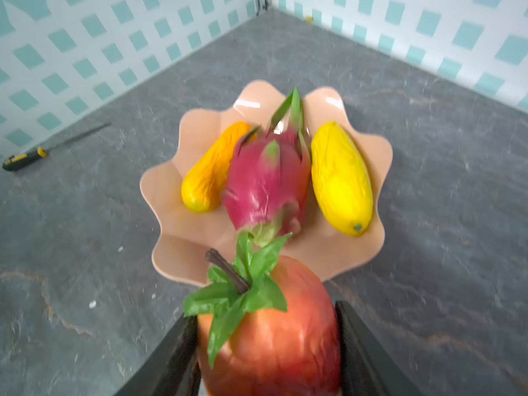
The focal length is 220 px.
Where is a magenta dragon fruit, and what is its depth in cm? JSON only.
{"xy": [265, 191], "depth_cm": 19.4}
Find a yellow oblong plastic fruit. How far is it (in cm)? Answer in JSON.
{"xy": [340, 177], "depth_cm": 19.0}
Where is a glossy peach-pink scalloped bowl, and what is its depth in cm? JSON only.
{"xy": [332, 252], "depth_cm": 20.2}
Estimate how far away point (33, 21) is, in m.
0.38
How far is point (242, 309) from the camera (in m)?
0.07
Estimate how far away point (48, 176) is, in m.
0.36
